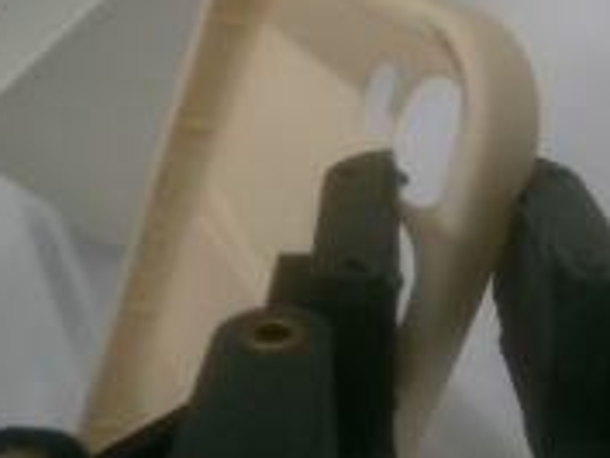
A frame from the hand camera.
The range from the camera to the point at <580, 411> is 0.075 m.
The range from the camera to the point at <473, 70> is 0.088 m.
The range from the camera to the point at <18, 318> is 0.348 m.
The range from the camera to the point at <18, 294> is 0.360 m.
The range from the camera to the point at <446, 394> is 0.210 m.
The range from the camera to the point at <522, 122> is 0.089 m.
